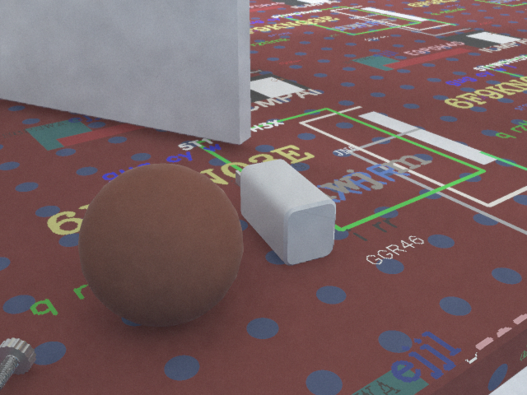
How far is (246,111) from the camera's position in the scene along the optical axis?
0.346 m

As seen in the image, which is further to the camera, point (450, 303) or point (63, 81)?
point (63, 81)

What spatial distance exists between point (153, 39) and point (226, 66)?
1.95 inches

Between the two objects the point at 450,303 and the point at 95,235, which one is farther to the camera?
the point at 450,303

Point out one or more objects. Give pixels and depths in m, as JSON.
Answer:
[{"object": "ball", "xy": [160, 244], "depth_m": 0.180}]

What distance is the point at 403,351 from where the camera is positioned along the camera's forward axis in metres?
0.200

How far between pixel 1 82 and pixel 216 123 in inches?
6.93

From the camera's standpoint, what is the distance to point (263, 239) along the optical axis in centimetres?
25.9

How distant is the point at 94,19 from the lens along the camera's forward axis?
0.356 metres

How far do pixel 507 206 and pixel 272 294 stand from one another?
0.137 metres

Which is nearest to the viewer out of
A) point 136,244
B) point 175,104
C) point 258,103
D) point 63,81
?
point 136,244

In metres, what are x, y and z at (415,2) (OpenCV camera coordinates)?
(0.208, -0.267, 0.811)

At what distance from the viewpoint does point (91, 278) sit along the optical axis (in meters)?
0.190

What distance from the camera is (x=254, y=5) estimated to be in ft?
2.604

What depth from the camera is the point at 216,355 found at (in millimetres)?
199

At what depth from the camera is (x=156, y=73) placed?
353 mm

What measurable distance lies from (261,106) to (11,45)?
0.174m

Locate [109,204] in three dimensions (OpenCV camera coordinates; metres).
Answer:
(-0.049, 0.002, 0.187)
